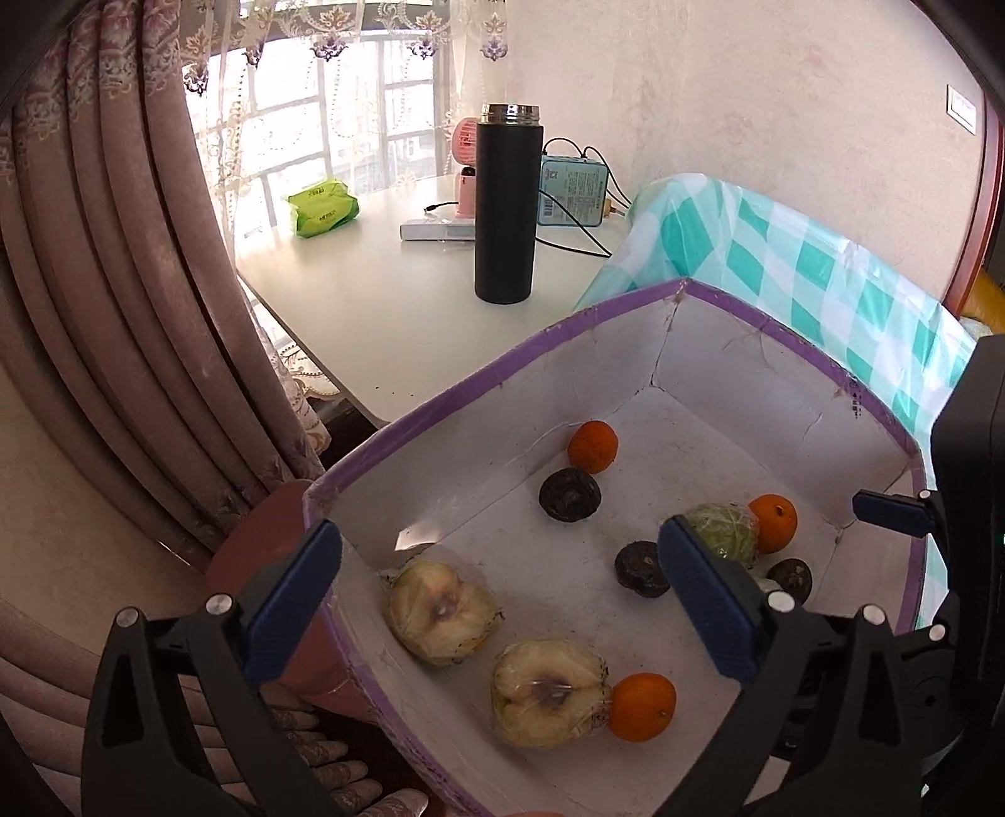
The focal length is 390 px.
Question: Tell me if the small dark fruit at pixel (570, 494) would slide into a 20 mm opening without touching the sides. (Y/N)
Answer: N

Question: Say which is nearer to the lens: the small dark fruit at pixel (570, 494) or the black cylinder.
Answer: small dark fruit

